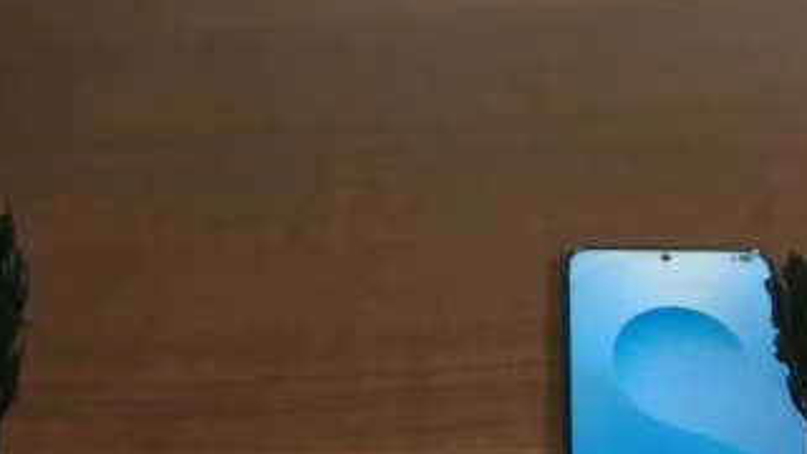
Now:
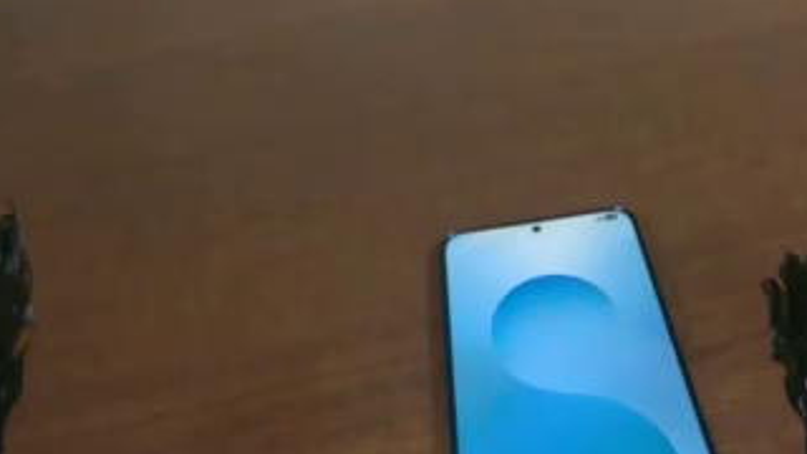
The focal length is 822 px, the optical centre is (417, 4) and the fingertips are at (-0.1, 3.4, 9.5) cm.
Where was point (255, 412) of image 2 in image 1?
[369, 393]
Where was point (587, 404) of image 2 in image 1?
[707, 444]
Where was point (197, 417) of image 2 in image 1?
[310, 387]
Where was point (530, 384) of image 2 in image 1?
[650, 414]
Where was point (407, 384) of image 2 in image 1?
[521, 391]
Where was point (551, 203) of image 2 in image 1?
[674, 234]
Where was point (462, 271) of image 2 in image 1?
[586, 287]
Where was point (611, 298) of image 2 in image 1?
[741, 341]
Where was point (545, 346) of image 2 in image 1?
[668, 378]
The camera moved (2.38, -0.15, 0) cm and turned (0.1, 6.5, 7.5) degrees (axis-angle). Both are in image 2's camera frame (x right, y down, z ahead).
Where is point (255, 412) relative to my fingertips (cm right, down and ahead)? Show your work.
In image 1: (369, 393)
Lens distortion: small
With the camera's turn undone = (369, 393) rotated by (-0.1, -6.5, -7.5) degrees = (327, 408)
Shift in x = 327 - 255 = 72 px
Pixels from centre = 327 - 417 = -90 px
Depth = (focal length * move right - pixels from centre * move ahead) / shift = (822 * 2.38 - (-90) * 0) / 72 = (1956.36 - 0) / 72 = 1956.36 / 72 = 27.2 cm
Right of the camera = (x - centre x) * depth / focal length = (255 - 417) * 27.2 / 822 = -5.4 cm
Down from the camera = (y - centre y) * depth / focal length = (412 - 4) * 27.2 / 822 = 13.5 cm
From the fingertips = (right, down, depth) - fingertips = (-5.4, 13.5, 27.2) - (-0.1, 3.4, 9.5) = (-5.3, 10.1, 17.7) cm
Is that point where the fingertips would close? no
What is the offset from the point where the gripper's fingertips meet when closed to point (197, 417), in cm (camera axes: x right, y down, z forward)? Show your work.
In image 1: (310, 387)
Lens distortion: small
With the camera's turn undone = (310, 387) rotated by (-0.1, -6.5, -7.5) degrees = (266, 413)
Shift in x = 266 - 197 = 69 px
Pixels from centre = 266 - 417 = -151 px
Depth = (focal length * move right - pixels from centre * move ahead) / shift = (822 * 2.38 - (-151) * 0) / 69 = (1956.36 - 0) / 69 = 1956.36 / 69 = 28.4 cm
Right of the camera: about -7.7 cm
Down from the camera: about 14.4 cm
From the fingertips = (right, down, depth) - fingertips = (-7.7, 14.4, 28.4) - (-0.1, 3.4, 9.5) = (-7.6, 11.0, 18.9) cm
Is that point where the fingertips would close? no
